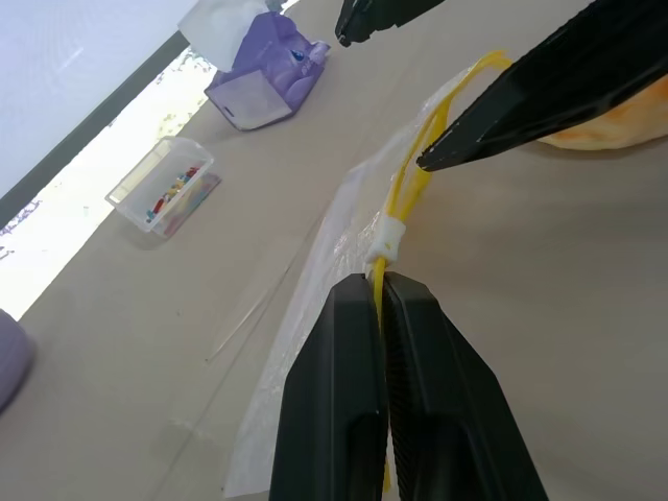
range to the surface at column 593, row 111: 8.8 cm
distance from camera to the surface at column 145, row 40: 67.4 cm
range the surface at column 182, row 232 to the surface at column 145, row 40: 46.9 cm
which nearer the surface at column 113, row 67 or the surface at column 147, row 240: the surface at column 147, row 240
farther of the surface at column 182, row 232 and the surface at column 112, row 33: the surface at column 112, row 33
the surface at column 172, row 301 camera range: 32.0 cm
dist the surface at column 112, row 33 to the surface at column 147, row 240: 43.4 cm
